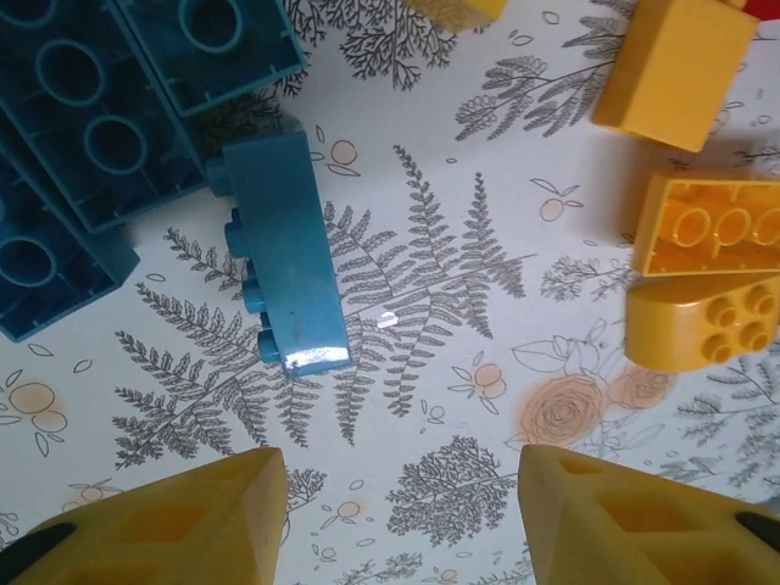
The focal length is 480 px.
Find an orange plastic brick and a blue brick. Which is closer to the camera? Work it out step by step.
Orange plastic brick: pixel (684, 49), depth: about 13.4 cm
Blue brick: pixel (274, 230), depth: about 11.4 cm
Depths: 11.4 < 13.4
Answer: blue brick
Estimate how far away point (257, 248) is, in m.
0.115
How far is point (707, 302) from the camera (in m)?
0.170
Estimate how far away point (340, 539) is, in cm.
20.5
